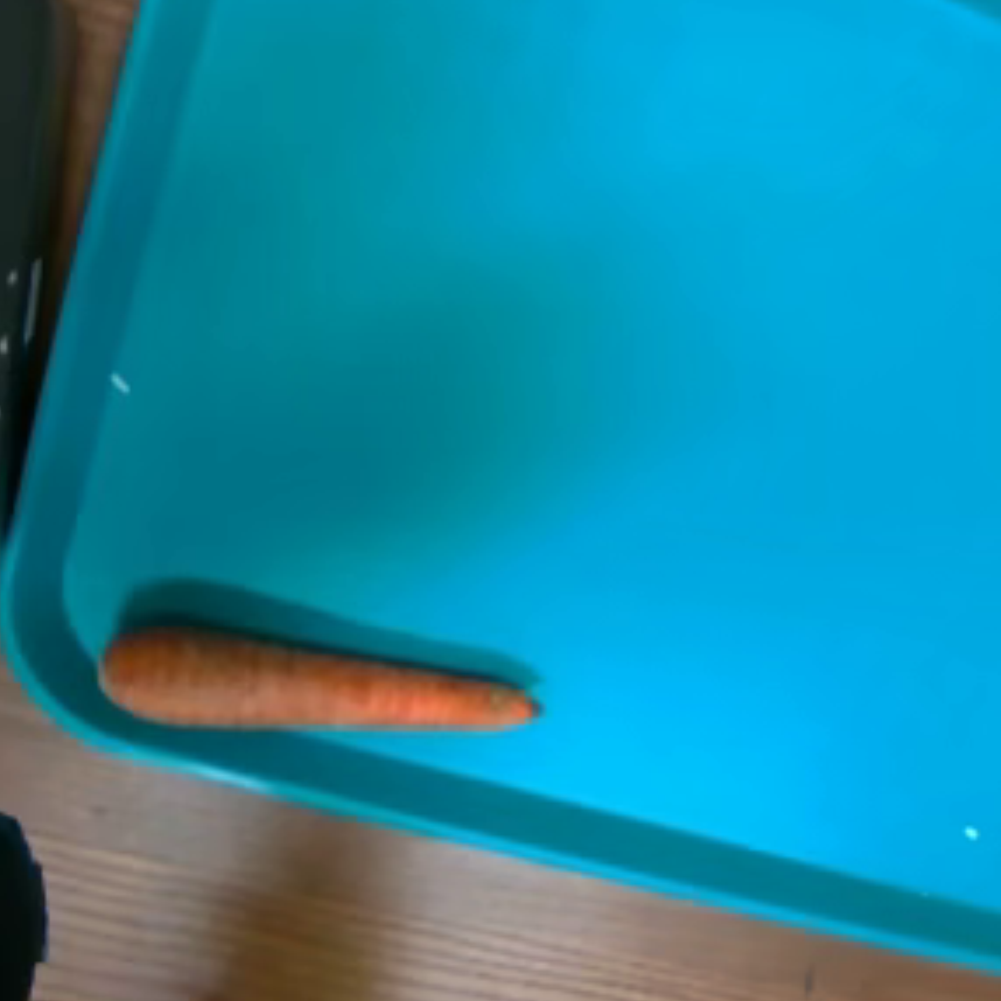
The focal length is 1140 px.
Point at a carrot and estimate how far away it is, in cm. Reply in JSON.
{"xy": [180, 677], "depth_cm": 32.7}
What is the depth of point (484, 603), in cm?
35.4
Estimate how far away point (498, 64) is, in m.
0.311
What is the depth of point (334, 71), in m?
0.306
